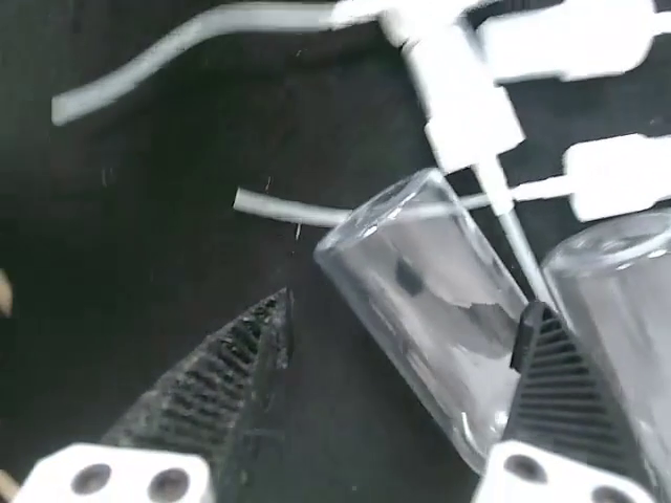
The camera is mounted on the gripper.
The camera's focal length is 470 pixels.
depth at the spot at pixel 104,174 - 16.4 centimetres.
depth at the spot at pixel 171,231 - 16.4 centimetres.
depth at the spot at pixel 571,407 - 8.8 centimetres.
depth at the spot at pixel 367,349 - 16.4 centimetres.
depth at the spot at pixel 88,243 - 16.6 centimetres.
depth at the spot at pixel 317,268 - 16.2 centimetres.
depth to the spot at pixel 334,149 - 15.9 centimetres.
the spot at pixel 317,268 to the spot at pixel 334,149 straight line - 4.1 centimetres.
